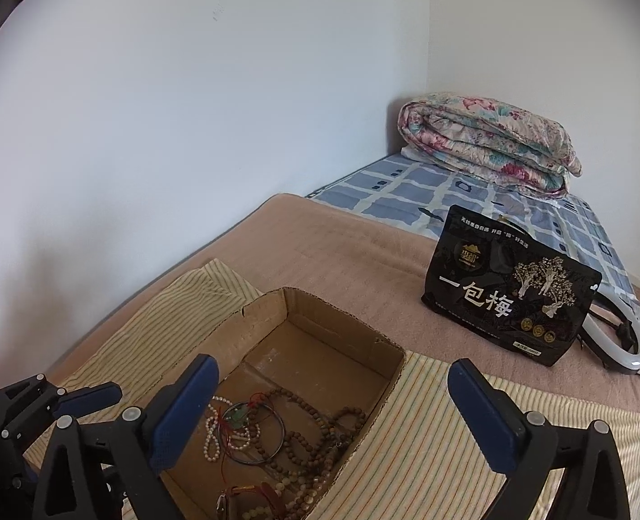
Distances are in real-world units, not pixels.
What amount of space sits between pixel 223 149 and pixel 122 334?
14.25 inches

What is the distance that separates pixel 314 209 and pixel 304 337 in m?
0.334

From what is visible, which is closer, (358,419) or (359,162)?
(358,419)

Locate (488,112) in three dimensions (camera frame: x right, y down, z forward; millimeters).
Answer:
(586, -537, 749)

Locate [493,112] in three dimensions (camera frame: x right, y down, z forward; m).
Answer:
(0.605, -0.536, 0.740)

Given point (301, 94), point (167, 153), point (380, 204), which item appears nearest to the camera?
point (167, 153)

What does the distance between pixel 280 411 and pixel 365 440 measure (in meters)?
0.091

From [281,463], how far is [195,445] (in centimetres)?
9.0

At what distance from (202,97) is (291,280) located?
0.349m

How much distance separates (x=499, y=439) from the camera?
58 mm

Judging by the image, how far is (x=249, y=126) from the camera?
494 mm

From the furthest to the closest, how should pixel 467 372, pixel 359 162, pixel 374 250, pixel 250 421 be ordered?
pixel 359 162 > pixel 374 250 > pixel 250 421 > pixel 467 372

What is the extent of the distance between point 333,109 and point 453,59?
3.165ft

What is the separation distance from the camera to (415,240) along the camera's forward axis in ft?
1.661

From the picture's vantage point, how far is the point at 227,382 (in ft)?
0.915

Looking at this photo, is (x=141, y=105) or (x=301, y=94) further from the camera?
(x=301, y=94)

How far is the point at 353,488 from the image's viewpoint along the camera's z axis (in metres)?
0.188

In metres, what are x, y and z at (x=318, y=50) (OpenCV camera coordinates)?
(-0.010, -0.516, 0.541)

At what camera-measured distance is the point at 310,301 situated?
1.011 feet

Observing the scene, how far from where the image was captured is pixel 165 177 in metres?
0.391

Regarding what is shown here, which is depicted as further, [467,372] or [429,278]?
[429,278]

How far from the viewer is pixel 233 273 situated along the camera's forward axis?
426 millimetres

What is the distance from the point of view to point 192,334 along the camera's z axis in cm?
32.8
